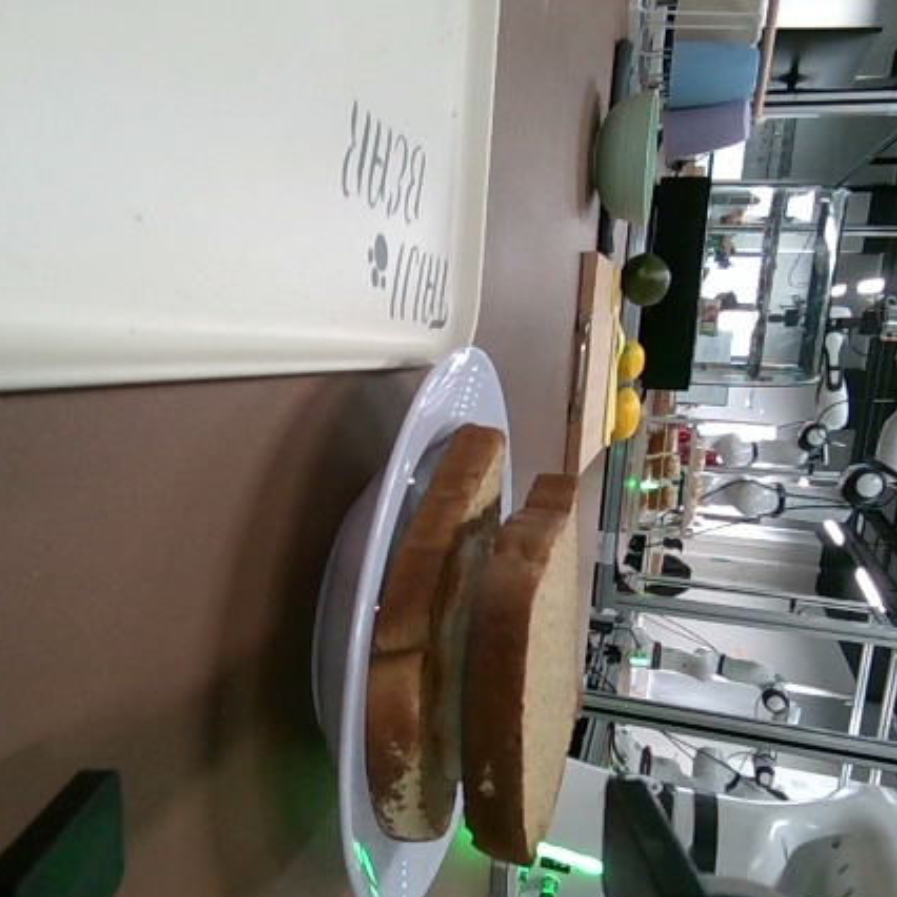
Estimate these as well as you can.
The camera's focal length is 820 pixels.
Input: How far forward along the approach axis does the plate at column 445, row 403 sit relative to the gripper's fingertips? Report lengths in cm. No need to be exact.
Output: 14
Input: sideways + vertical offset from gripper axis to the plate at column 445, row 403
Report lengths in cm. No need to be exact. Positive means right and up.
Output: 2, 9
